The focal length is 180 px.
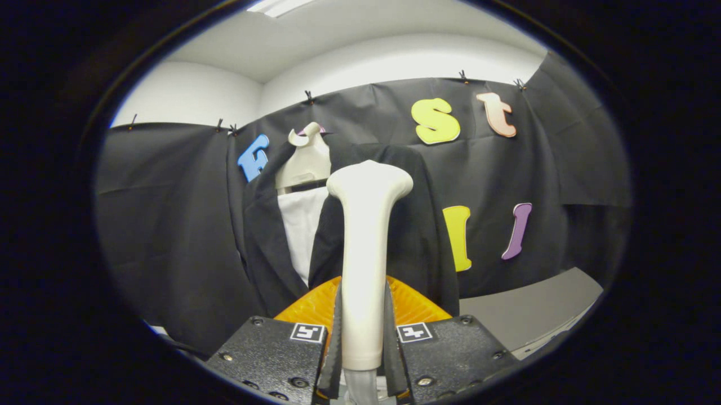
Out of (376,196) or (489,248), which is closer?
(376,196)

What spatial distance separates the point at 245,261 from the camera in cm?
81.9

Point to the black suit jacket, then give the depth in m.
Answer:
(265,248), 0.288 m

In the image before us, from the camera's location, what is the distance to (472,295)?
2.105 ft

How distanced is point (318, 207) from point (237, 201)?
846 mm

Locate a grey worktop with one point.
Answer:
[535,310]

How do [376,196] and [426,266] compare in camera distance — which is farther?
[426,266]

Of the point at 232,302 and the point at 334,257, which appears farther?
the point at 232,302

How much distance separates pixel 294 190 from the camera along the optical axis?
0.324 meters

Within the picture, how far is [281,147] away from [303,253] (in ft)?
0.806

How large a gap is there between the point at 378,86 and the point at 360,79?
28.7cm

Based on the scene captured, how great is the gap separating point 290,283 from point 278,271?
0.033 m

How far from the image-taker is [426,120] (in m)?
0.668

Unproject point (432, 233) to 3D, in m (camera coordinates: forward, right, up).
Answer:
(0.254, 0.099, -0.048)

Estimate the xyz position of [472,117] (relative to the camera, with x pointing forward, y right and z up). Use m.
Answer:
(0.616, 0.484, 0.455)

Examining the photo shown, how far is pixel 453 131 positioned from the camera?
644mm

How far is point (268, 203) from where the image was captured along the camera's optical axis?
30.9cm

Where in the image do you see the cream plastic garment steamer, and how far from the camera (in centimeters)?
(366, 248), 12.6 centimeters

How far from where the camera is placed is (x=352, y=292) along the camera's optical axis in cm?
10.6

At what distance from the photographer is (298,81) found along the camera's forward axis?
3.475ft
